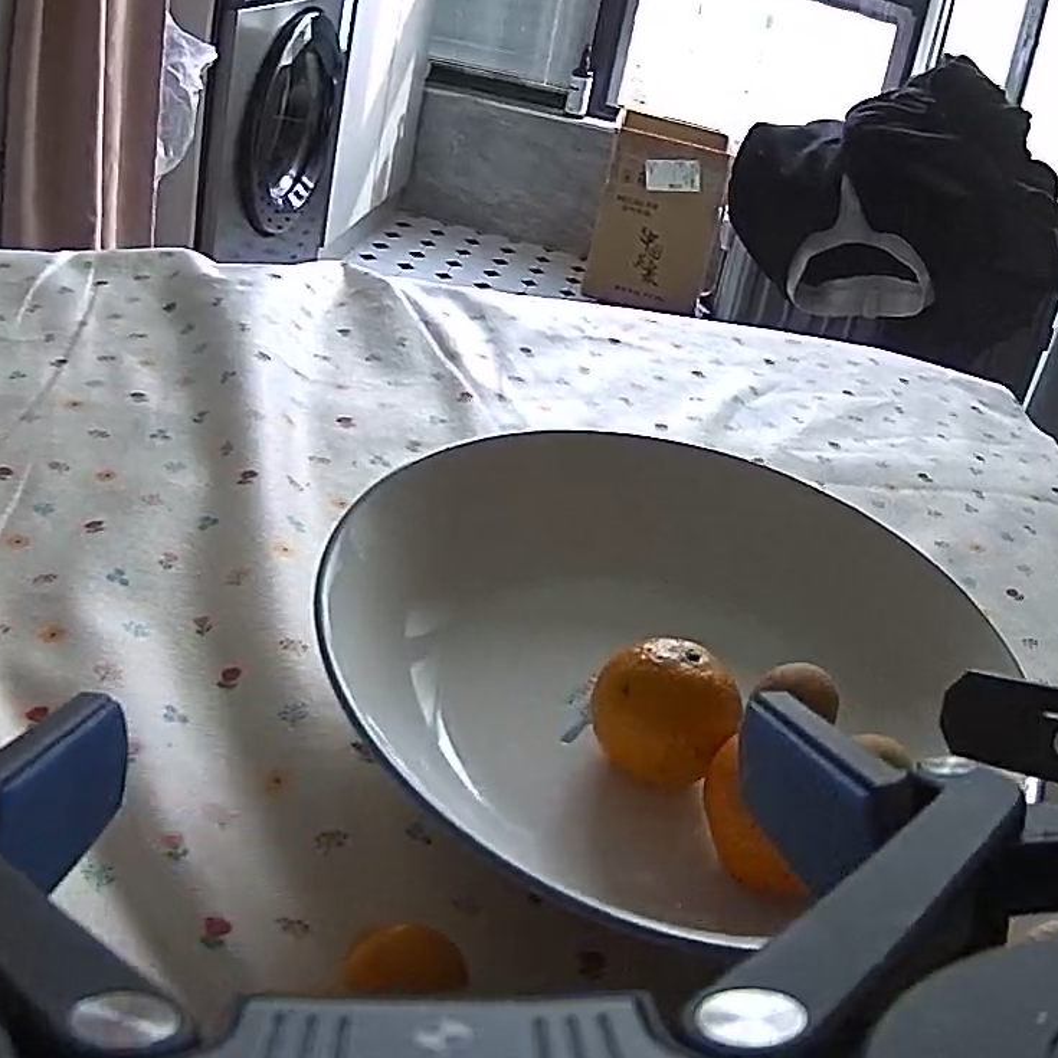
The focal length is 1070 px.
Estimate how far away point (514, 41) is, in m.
2.786
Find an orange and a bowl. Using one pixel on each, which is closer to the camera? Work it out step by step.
Orange: at (668, 703), depth: about 25.5 cm
Bowl: at (477, 586), depth: about 31.6 cm
Compare the depths: 25.5 < 31.6
Closer: orange
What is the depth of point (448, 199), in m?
2.883
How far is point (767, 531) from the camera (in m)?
0.345
